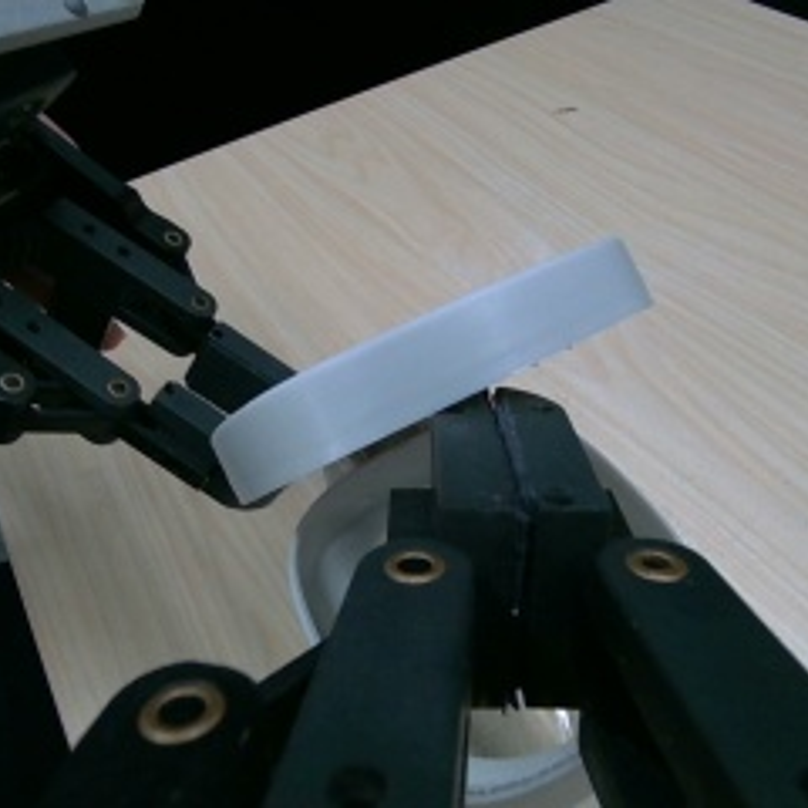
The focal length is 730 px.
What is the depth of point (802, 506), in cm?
26.6
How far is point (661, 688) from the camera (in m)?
0.060
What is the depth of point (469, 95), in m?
0.484
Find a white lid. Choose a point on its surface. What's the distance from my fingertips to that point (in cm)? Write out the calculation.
Where the fingertips would meet: at (487, 446), depth ≈ 11.2 cm
White lid: at (432, 368), depth ≈ 10.3 cm
Ahead = object depth - fingertip depth = 10.3 - 11.2 = -0.9 cm
Right of the fingertips ≈ -0.8 cm
Down from the fingertips ≈ -1.1 cm
Straight-line distance = √(ahead² + right² + down²) = √((-0.9)² + (-0.8)² + (-1.1)²) = 1.6 cm
